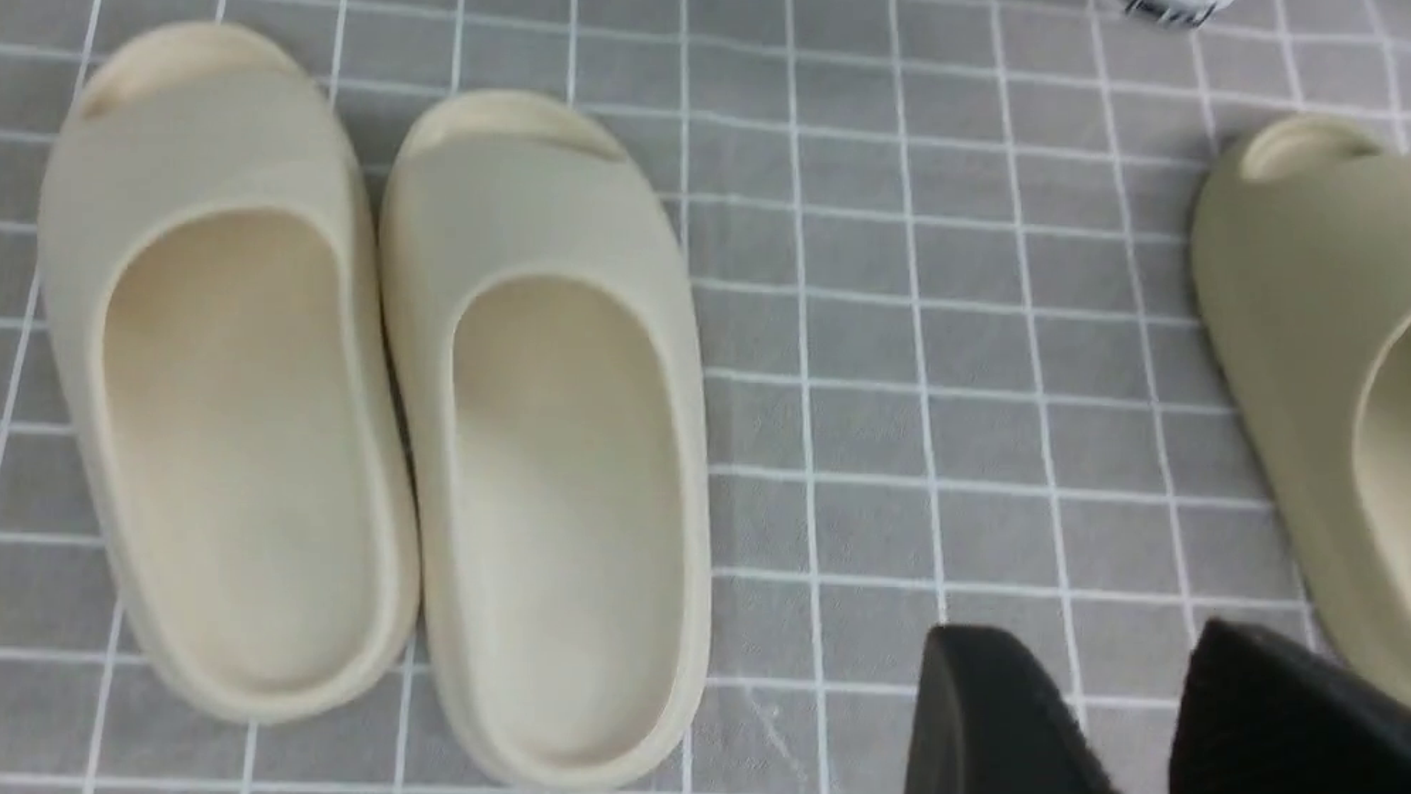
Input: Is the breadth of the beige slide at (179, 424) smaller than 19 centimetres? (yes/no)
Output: Yes
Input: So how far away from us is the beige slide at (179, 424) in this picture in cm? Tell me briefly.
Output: Roughly 44.3 centimetres.
